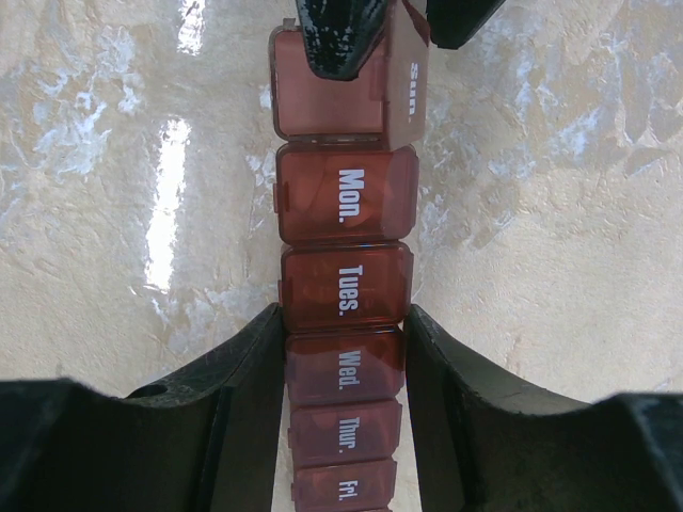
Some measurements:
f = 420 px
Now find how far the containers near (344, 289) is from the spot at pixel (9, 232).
13.1 centimeters
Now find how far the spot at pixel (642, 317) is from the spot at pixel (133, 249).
23.6 centimeters
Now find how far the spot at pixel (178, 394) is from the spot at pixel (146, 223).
11.1 centimeters
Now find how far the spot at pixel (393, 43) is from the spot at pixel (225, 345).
8.5 centimeters
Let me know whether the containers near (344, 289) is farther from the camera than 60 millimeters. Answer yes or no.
yes
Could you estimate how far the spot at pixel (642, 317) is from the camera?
20.6 centimeters
